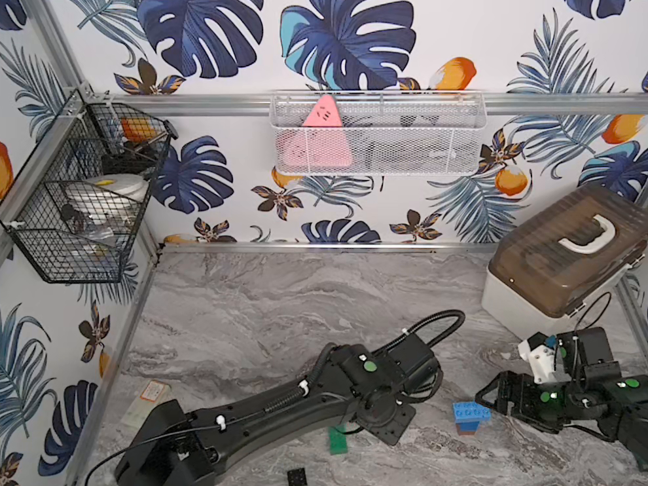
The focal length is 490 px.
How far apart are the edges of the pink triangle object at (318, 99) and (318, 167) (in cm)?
12.2
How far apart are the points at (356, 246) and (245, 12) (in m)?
0.600
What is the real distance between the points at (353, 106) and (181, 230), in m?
0.575
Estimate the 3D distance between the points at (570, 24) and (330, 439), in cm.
85.4
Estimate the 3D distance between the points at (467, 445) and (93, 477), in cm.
65.7
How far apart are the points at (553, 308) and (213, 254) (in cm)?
80.8
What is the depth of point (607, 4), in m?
0.828
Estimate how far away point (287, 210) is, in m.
1.198
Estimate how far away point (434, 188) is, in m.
1.144
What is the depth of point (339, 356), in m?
0.583
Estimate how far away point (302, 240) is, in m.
1.275
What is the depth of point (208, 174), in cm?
111.9
